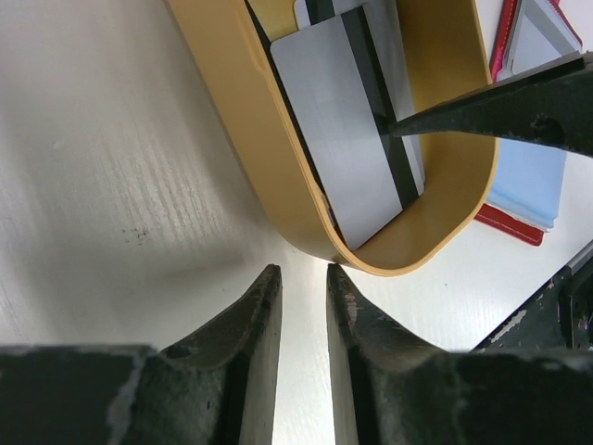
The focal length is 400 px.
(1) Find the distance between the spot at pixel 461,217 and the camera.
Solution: 161 millimeters
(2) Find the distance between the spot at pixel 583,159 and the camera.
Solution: 325 millimeters
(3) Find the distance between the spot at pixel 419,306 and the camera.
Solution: 217 millimeters
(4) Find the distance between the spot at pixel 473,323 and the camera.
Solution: 250 millimeters
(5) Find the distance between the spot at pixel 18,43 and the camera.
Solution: 110 millimeters
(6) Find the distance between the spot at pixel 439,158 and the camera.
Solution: 184 millimeters
